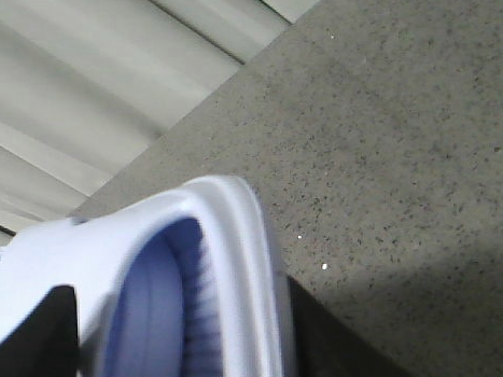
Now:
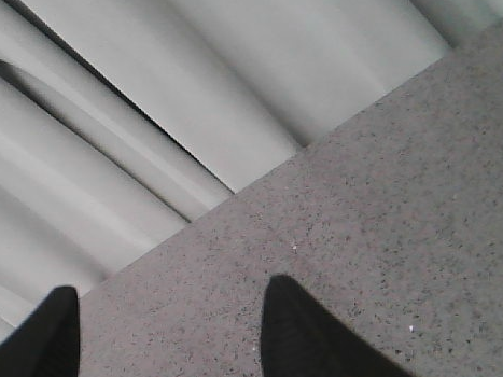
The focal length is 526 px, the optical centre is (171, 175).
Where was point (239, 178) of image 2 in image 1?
[296, 5]
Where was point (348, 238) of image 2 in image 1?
[431, 42]
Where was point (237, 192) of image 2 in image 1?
[295, 20]
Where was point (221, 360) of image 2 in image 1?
[290, 189]
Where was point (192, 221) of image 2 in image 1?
[246, 61]
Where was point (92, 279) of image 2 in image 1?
[147, 136]
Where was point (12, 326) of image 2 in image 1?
[77, 191]
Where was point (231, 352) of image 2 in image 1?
[300, 181]
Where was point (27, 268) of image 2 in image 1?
[82, 132]
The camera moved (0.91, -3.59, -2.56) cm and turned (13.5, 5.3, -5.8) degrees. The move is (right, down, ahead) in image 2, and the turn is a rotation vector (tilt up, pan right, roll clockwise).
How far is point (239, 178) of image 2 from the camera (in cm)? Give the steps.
Same point in image 1: (296, 5)
Lens distortion: small
Corrected for the turn = (296, 5) rotated by (-13.5, -5.3, 5.8) degrees = (251, 146)
Parallax in y = 146 - 178 = -32 px
Pixels from centre = 146 - 175 = -29 px
Depth = (focal length * move down - pixels from centre * move ahead) / parallax = (526 * (-3.59) - (-29) * (-2.56)) / (-32) = (-1888.34 - 74.24) / (-32) = -1962.58 / (-32) = 61.3 cm
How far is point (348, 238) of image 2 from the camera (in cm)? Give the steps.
Same point in image 1: (431, 42)
Lens distortion: small
Corrected for the turn = (431, 42) rotated by (-13.5, -5.3, 5.8) degrees = (373, 194)
Parallax in y = 194 - 238 = -44 px
Pixels from centre = 194 - 175 = 19 px
Depth = (focal length * move down - pixels from centre * move ahead) / parallax = (526 * (-3.59) - 19 * (-2.56)) / (-44) = (-1888.34 - (-48.64)) / (-44) = -1839.7 / (-44) = 41.8 cm
